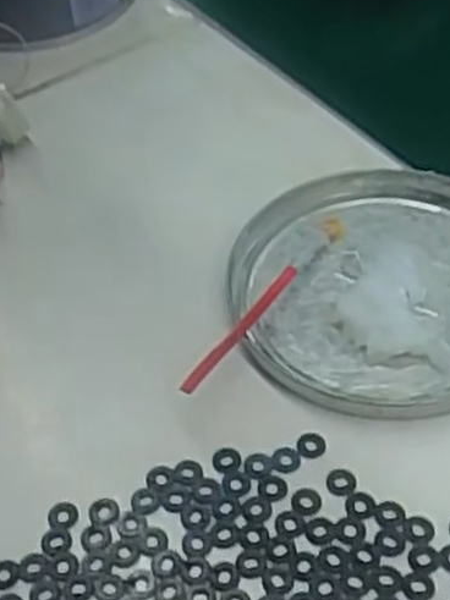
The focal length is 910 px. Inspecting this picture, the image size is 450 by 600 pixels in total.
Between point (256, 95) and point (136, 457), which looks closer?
point (136, 457)

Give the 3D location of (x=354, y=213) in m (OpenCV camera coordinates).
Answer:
(0.059, -0.040, 0.422)

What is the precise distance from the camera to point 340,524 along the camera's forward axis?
31.5 cm

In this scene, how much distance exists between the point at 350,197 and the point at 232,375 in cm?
11.6

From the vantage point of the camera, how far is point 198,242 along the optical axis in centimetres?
40.8

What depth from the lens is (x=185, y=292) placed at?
1.276 ft

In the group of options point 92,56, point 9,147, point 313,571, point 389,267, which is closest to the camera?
point 313,571

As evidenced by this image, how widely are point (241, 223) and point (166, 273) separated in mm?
40

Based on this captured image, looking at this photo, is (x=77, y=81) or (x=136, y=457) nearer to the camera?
(x=136, y=457)

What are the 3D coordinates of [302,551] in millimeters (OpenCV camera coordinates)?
(27, 86, 308)

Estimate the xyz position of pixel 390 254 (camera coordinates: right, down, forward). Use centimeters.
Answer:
(7.3, -2.0, 40.1)

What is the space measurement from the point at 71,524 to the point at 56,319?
10.2cm

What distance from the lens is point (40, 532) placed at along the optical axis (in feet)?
1.04

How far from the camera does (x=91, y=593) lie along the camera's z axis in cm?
30.2

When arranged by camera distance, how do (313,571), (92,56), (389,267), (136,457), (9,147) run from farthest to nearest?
(92,56)
(9,147)
(389,267)
(136,457)
(313,571)

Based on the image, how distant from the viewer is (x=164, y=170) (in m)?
0.46

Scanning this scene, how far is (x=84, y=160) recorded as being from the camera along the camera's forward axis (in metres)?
0.47

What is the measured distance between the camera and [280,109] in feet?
1.56

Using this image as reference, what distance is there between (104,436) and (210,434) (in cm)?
4.1

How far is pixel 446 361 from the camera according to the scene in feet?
1.19

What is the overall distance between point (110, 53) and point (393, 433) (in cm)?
28.8

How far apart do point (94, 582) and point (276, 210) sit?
18.8 centimetres

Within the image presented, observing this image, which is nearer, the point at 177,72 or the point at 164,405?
the point at 164,405
